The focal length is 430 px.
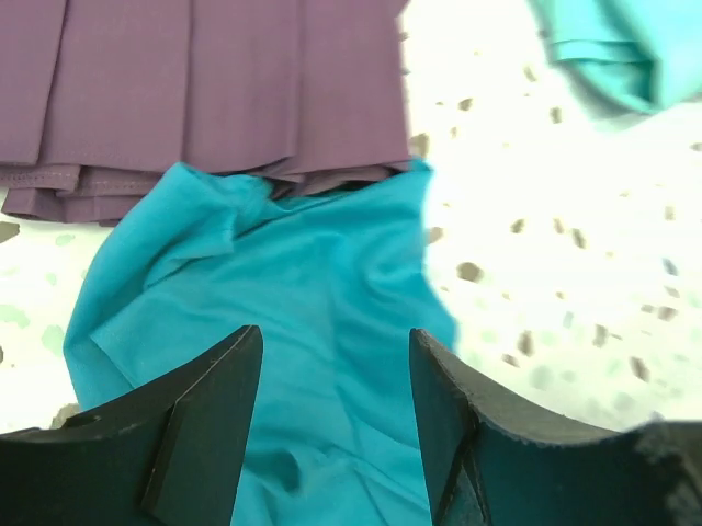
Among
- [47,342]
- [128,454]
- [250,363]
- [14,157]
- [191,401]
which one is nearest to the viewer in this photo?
[128,454]

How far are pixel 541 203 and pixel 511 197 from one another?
29 millimetres

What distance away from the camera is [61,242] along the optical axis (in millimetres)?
242

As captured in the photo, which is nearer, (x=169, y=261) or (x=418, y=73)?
(x=169, y=261)

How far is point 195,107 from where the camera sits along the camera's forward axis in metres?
0.243

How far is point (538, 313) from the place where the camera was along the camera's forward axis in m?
0.332

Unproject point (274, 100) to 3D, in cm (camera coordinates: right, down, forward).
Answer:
(-4.9, -9.7, 24.9)

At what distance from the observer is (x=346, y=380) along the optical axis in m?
0.257

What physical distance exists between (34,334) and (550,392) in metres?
0.341

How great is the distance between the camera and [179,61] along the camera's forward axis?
0.779 feet

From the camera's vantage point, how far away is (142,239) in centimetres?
21.1

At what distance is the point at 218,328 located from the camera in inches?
9.64

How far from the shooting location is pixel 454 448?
0.083m

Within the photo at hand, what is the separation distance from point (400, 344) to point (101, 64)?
23.0cm

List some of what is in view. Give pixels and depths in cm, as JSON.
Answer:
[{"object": "shirt", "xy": [273, 329], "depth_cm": 25.3}]

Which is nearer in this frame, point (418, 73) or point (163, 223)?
point (163, 223)

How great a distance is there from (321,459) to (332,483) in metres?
0.016

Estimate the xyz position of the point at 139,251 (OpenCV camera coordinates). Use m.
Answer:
(-0.110, -0.008, 0.215)
